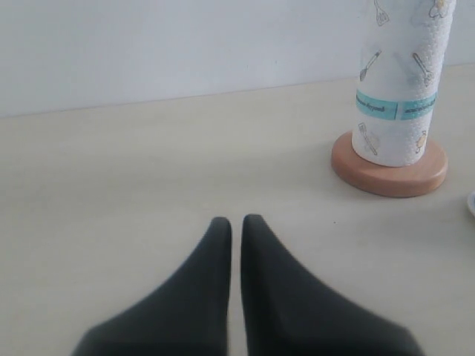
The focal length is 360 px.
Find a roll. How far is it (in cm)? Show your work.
Location: (406, 33)
Opposite edges: (361, 70), (438, 86)
Span in pixels = √((438 - 361)² + (86 - 70)²) = 79 px
Actual span ≈ 7.6 cm
Depth = focal length · actual span / span in pixels = 360 · 7.6 / 79 = 34.6 cm
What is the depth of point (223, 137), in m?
0.539
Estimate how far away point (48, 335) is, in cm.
29.1
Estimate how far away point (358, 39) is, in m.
0.657
